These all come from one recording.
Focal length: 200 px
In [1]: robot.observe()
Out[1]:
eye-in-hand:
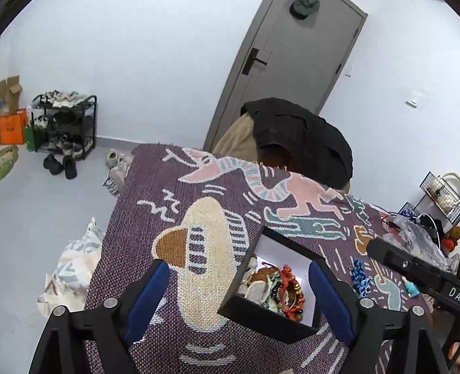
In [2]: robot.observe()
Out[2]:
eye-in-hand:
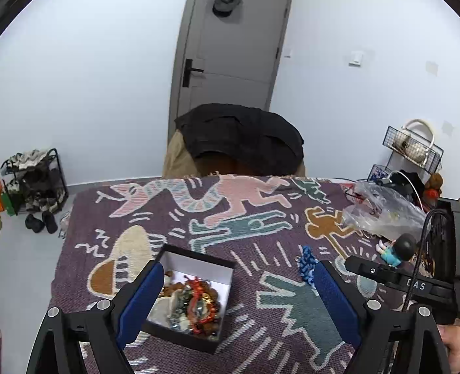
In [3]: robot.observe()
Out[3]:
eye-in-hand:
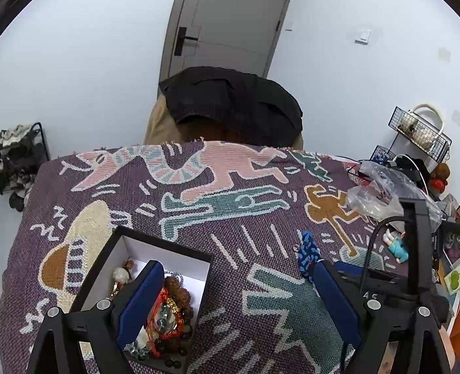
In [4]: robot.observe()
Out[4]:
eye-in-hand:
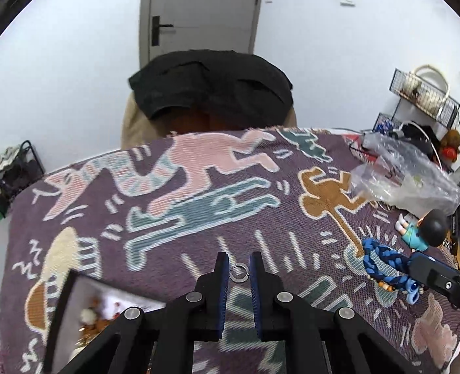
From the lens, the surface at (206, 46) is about 1255 millimetres away.
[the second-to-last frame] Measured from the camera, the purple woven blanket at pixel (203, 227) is 279 millimetres away.
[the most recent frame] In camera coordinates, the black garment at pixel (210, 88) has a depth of 513 millimetres.
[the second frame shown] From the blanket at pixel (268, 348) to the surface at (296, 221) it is 294 millimetres.
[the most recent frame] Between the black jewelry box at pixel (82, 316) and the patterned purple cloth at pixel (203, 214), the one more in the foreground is the black jewelry box.
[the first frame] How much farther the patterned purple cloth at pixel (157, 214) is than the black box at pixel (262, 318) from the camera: 114 millimetres.
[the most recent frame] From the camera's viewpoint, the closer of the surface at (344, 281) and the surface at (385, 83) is the surface at (344, 281).
